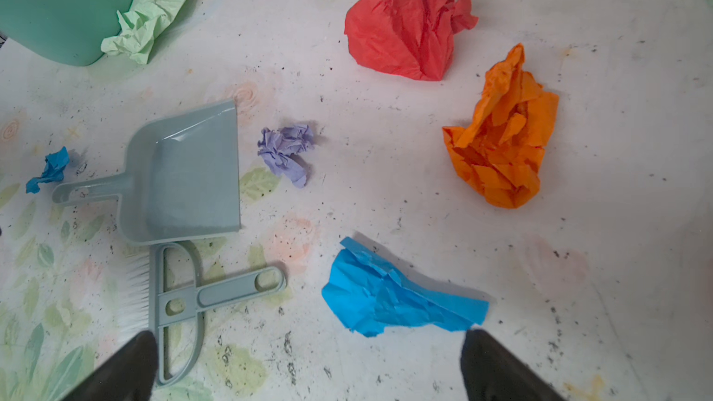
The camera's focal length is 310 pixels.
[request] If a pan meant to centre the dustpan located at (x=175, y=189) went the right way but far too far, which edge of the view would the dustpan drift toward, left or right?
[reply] right
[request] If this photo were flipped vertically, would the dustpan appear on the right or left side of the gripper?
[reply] left
